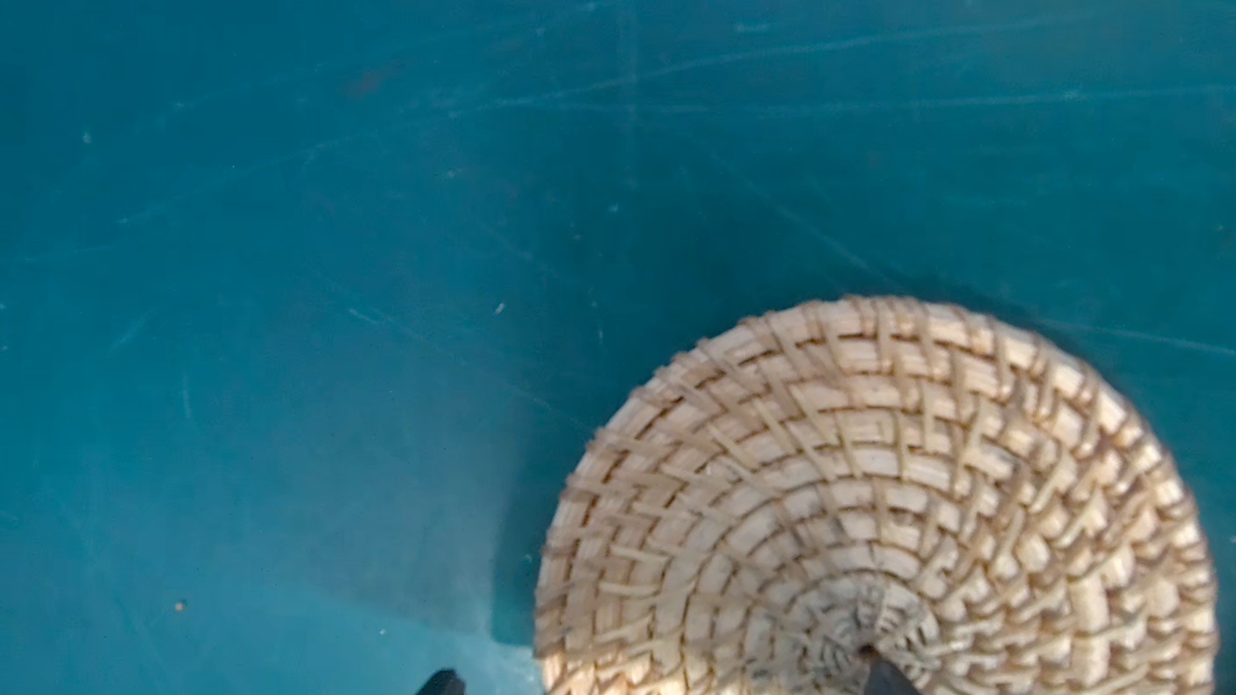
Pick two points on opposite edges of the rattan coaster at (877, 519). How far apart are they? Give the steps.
True size ≈ 10.1 cm
Edges: (541, 561), (1210, 561)
Size in the image = 1210 − 541 = 669 px
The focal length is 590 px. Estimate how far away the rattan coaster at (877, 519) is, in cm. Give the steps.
Depth = focal length × true size / size in the image = 590 × 10.1 / 669 = 8.9 cm
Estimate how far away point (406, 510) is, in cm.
10.4
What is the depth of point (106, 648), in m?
0.12
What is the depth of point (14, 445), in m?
0.11
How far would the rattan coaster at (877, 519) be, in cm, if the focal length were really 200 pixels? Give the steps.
Depth = focal length × true size / size in the image = 200 × 10.1 / 669 = 3.0 cm
